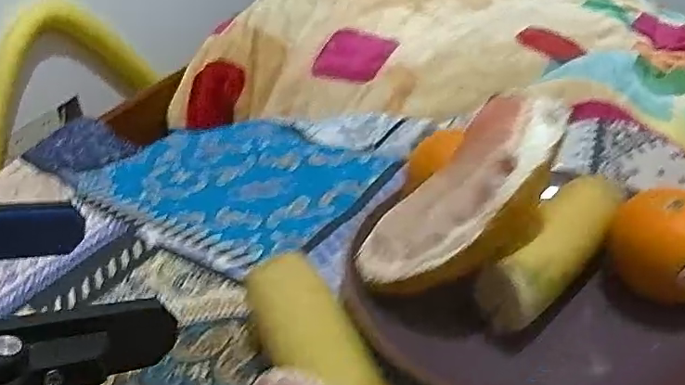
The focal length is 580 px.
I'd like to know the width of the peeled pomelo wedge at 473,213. 4.9 cm.
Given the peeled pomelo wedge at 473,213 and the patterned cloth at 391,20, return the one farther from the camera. The patterned cloth.
